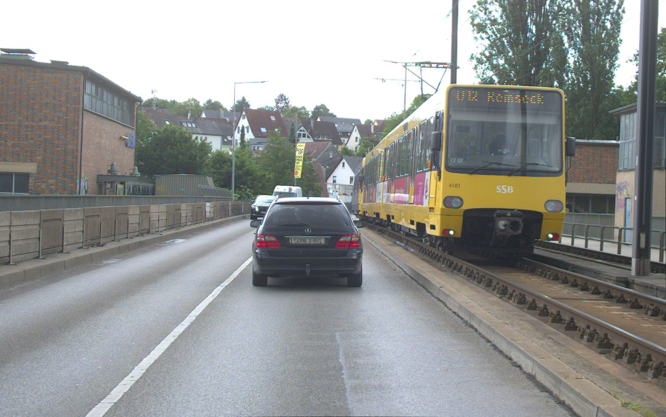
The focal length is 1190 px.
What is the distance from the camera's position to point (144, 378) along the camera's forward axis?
9.98 metres

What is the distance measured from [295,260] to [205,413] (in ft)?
31.3

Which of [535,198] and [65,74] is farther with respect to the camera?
[65,74]

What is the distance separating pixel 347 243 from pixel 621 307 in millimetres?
4183

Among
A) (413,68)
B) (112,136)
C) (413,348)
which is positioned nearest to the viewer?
(413,348)

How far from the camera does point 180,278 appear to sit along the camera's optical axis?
70.4ft

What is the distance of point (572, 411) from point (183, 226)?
3536 cm

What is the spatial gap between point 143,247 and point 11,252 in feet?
35.9

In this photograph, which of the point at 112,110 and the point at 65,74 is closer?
the point at 65,74

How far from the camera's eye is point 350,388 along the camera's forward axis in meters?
9.60

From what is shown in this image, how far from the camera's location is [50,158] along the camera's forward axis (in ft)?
238

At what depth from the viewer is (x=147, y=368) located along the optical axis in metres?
10.5

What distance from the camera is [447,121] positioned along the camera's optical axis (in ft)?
80.1

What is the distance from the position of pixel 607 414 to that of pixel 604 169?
66.0 m

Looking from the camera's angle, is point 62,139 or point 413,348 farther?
point 62,139

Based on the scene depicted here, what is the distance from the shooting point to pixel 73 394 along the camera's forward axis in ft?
29.9

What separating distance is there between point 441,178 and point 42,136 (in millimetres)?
52050

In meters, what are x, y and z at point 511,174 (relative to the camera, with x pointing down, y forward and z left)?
(-0.57, 23.46, -3.57)

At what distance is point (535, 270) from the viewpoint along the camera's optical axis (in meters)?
23.9

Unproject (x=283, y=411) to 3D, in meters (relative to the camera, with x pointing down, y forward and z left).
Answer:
(1.49, 8.61, 0.34)

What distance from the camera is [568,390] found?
8.72 m

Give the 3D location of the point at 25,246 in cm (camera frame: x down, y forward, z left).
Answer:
(73, 2050, 527)

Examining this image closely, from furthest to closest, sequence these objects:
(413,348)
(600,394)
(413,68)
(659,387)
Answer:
(413,68) > (413,348) > (659,387) > (600,394)
